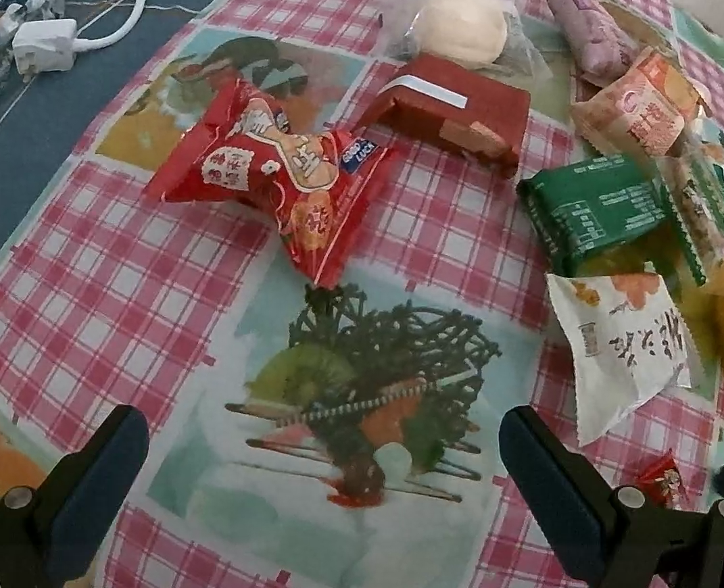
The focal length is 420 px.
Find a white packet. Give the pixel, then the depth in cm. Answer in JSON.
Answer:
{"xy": [621, 353], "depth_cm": 13.5}

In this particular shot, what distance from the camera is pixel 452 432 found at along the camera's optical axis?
0.463ft

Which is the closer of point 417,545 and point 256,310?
point 417,545

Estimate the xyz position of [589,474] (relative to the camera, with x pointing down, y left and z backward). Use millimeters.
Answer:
(38, -49, -73)

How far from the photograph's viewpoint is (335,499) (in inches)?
5.00

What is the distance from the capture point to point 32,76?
196 mm

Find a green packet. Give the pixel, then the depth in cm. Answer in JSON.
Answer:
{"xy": [594, 211], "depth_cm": 15.4}

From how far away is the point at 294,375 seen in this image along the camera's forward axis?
0.145 meters

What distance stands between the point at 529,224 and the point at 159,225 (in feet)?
0.539

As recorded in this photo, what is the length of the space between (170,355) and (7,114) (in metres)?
0.228

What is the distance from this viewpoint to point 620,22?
25.6 centimetres

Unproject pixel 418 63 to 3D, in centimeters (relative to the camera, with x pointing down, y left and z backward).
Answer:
(-10.8, -2.9, -17.3)

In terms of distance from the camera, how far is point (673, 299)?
17.0 cm

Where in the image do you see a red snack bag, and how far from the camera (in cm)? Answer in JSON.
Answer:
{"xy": [283, 171], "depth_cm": 12.9}

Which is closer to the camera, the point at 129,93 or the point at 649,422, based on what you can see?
the point at 649,422

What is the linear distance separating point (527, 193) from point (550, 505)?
5.06 inches

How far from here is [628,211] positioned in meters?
0.156

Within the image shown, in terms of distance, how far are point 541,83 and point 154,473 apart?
27.8 cm

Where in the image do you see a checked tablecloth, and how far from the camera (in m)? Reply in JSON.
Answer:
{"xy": [161, 299], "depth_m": 0.151}

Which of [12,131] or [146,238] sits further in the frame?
[12,131]

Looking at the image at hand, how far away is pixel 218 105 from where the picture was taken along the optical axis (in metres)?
0.154

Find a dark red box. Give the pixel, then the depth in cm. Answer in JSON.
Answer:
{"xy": [459, 110], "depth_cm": 16.6}
